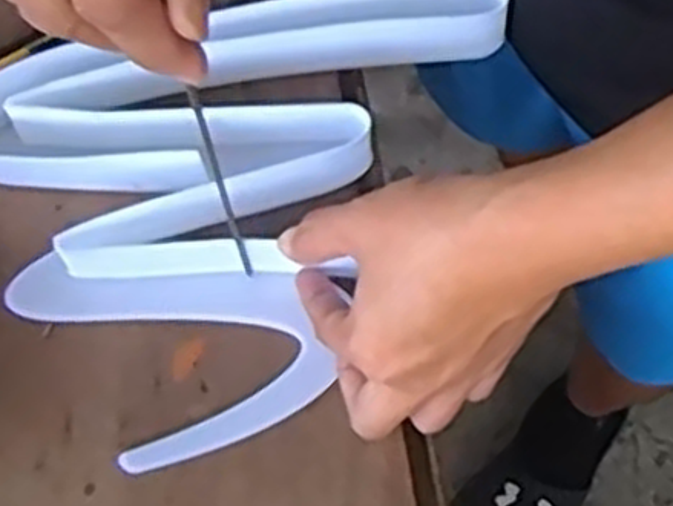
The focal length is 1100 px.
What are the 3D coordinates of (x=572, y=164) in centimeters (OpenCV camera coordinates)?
(8.5, -3.2, 39.0)

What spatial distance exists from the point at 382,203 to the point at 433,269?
0.037 m

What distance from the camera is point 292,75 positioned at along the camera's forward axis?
1.929ft

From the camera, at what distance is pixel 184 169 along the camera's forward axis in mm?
537

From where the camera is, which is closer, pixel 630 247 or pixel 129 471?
pixel 630 247

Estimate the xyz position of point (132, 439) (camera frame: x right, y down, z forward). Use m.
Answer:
(-0.094, 0.086, 0.522)

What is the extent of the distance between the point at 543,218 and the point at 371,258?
0.082 metres

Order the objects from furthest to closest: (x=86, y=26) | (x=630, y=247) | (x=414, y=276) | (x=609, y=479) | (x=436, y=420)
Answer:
(x=609, y=479) → (x=436, y=420) → (x=414, y=276) → (x=630, y=247) → (x=86, y=26)

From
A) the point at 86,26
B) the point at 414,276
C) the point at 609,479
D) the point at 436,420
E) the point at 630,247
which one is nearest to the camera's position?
the point at 86,26

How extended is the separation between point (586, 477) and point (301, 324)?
791 mm

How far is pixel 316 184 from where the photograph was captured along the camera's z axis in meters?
0.551

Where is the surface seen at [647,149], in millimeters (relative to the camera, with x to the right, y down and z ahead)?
(106, -35, 368)

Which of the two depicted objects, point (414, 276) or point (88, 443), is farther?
point (88, 443)

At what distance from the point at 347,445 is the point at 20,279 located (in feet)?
0.592

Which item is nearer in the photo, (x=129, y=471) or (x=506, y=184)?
(x=506, y=184)

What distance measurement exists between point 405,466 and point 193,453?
97 mm

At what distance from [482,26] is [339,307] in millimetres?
171

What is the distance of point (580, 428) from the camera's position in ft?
4.077

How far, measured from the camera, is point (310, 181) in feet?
1.794

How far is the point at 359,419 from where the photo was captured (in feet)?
1.625

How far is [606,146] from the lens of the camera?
15.10 inches

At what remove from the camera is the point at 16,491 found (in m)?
0.514

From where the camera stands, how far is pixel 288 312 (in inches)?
21.11
